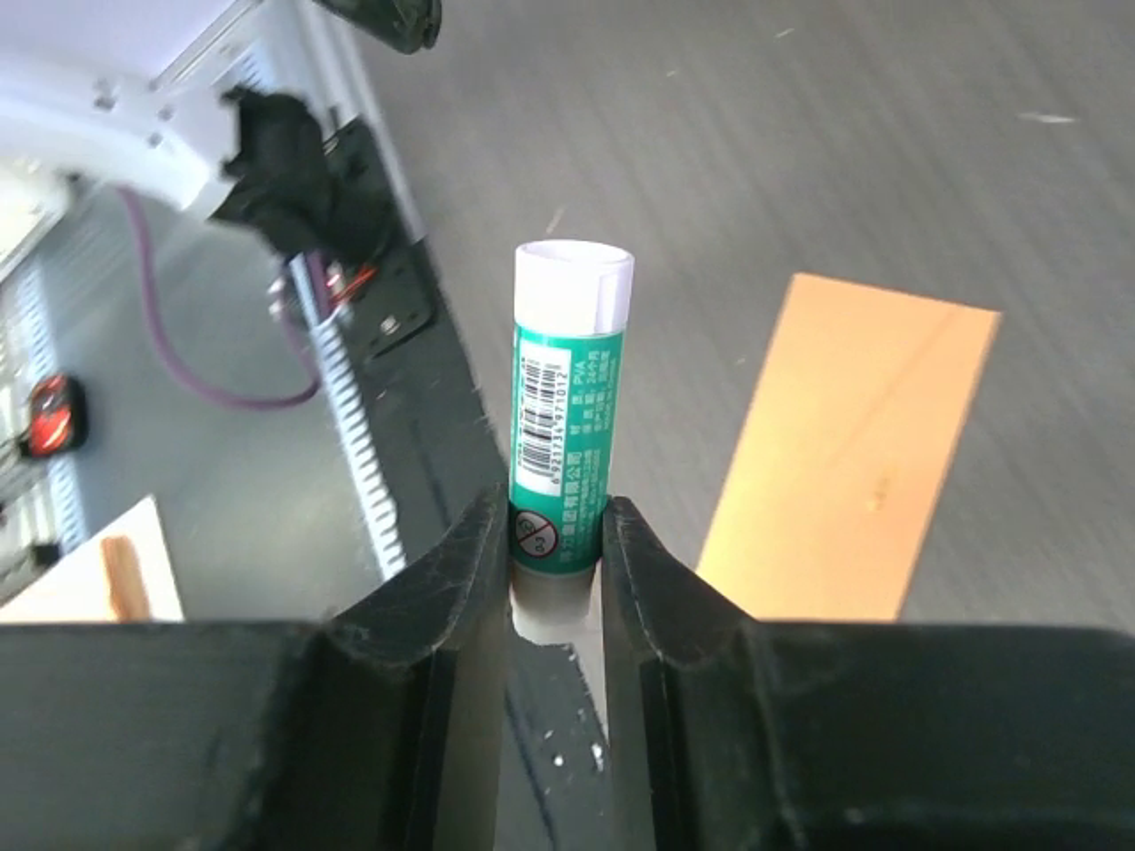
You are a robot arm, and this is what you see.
Query: What's the physical length of the glue stick? Answer in a sentence.
Result: Physically, the glue stick is about 7.7 cm in length.
Query: Width across the glue stick, please. Answer in a sentence.
Result: Measured across, the glue stick comes to 1.8 cm.
